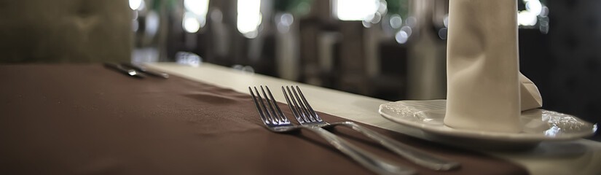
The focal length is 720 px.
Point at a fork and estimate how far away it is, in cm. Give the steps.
Location: (382, 140)
Edge pixels: (282, 90), (455, 168)
Apparent size = sqrt((455 - 282)^2 + (168 - 90)^2) = 190 px
Physical size ≈ 17.6 cm
Depth = focal length * physical size / apparent size = 720 * 17.6 / 190 = 66.7 cm
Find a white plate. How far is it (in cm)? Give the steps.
Location: (529, 120)
Edge pixels: (379, 111), (593, 132)
Apparent size = sqrt((593 - 379)^2 + (132 - 111)^2) = 215 px
Physical size ≈ 22.6 cm
Depth = focal length * physical size / apparent size = 720 * 22.6 / 215 = 75.7 cm
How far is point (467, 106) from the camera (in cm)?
71.9
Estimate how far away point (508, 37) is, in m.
0.695
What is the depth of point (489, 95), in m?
0.702
